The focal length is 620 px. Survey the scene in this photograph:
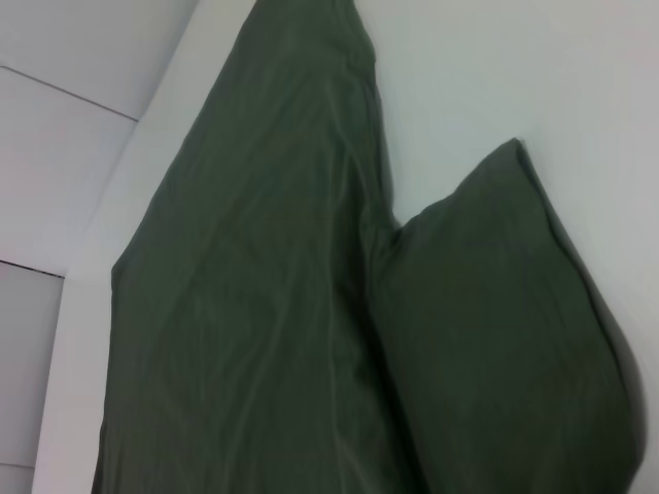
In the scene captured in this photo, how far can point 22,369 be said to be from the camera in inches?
42.95

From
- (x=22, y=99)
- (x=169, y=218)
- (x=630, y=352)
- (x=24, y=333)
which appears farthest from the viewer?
(x=24, y=333)

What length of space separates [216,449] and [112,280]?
18.97 inches

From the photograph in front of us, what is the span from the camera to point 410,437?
0.26 meters

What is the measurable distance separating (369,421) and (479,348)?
0.214 ft

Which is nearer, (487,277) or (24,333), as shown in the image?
(487,277)

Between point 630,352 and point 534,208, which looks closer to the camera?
point 630,352

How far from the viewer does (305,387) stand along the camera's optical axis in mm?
344

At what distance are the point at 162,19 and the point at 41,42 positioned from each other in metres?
0.18

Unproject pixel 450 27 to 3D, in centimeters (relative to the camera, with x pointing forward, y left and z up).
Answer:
(33.0, -6.1, 11.7)

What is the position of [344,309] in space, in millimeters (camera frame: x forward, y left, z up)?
(317, -5, -31)

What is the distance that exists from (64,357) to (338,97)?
79.8 centimetres

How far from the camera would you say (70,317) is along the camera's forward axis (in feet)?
3.53

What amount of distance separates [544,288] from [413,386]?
74mm

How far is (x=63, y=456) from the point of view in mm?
826

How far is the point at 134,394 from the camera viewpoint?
2.035 ft

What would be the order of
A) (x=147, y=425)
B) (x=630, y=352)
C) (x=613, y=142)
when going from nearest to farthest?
(x=630, y=352) < (x=613, y=142) < (x=147, y=425)

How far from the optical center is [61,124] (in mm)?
1035

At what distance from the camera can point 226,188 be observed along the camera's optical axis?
0.56 metres

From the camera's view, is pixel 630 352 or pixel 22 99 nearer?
pixel 630 352

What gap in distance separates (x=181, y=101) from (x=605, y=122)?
27.49 inches

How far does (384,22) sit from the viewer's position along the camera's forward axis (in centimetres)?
39.9

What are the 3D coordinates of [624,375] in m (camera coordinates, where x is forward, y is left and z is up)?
(0.190, -0.087, -0.038)
